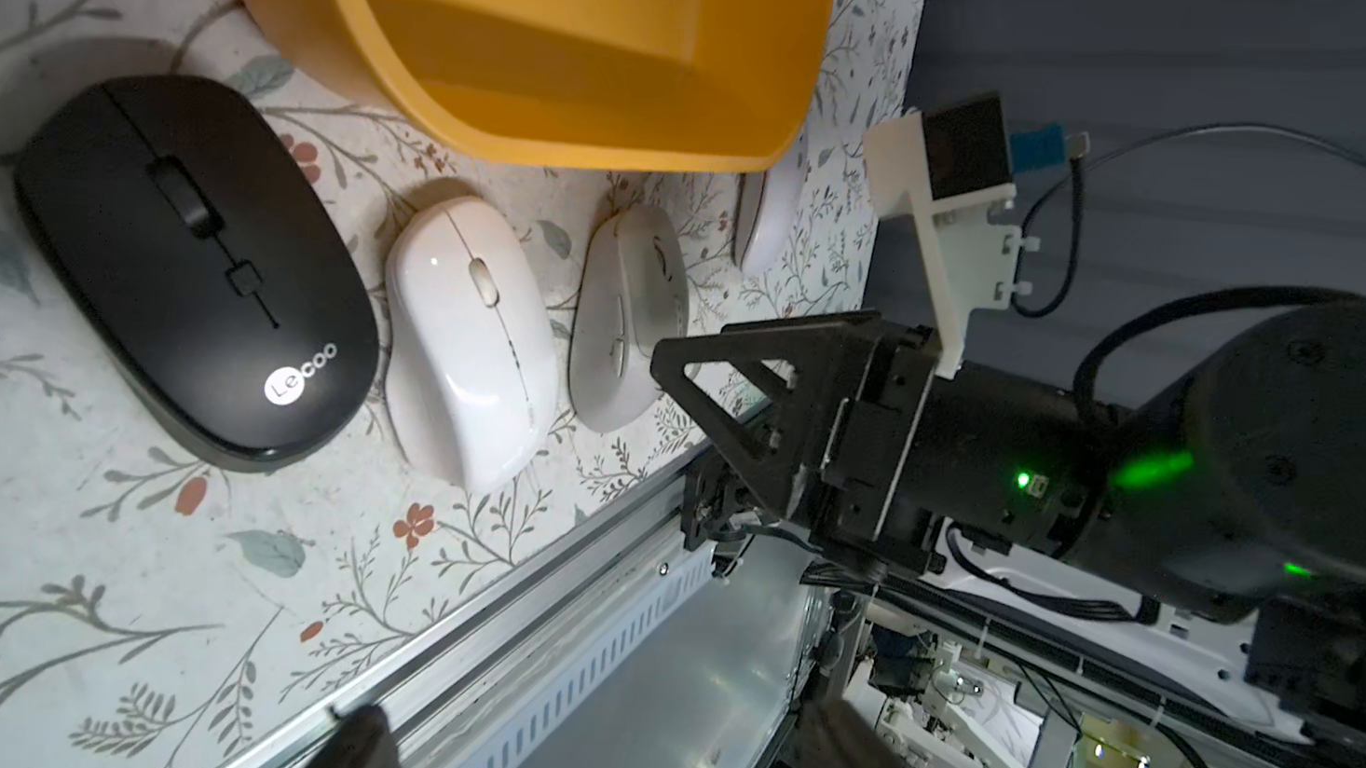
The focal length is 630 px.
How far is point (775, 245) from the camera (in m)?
0.416
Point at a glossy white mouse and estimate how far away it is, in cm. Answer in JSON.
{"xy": [473, 358], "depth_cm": 20.6}
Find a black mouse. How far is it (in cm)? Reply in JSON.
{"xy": [175, 213], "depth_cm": 13.5}
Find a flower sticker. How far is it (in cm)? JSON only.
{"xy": [411, 528], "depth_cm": 24.4}
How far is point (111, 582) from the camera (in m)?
0.164
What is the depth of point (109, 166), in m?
0.129
